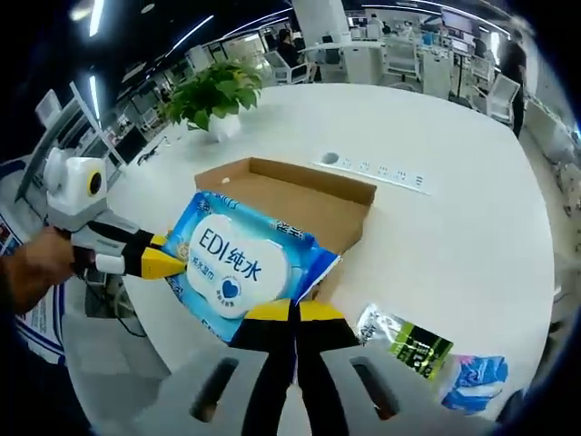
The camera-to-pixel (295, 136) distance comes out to 0.542 m.
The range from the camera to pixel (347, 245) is 0.226 m.
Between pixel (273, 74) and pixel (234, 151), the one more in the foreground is pixel (234, 151).
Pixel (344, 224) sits 0.268 m from the camera.
